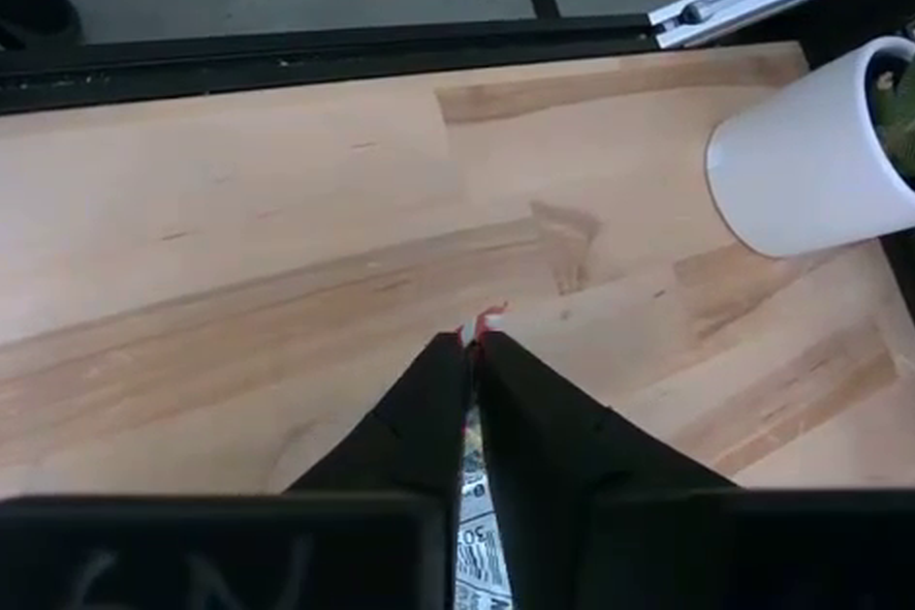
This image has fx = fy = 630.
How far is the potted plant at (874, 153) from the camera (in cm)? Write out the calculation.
Physical span ≈ 7.1 cm
Opposite edges: (855, 51), (890, 232)
Span in the image = sqrt((890 - 855)^2 + (232 - 51)^2) = 184 px
Depth = focal length * physical span / span in the image = 630 * 7.1 / 184 = 24.3 cm
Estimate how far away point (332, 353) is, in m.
0.203
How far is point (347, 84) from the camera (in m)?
0.229
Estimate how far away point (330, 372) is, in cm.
20.1
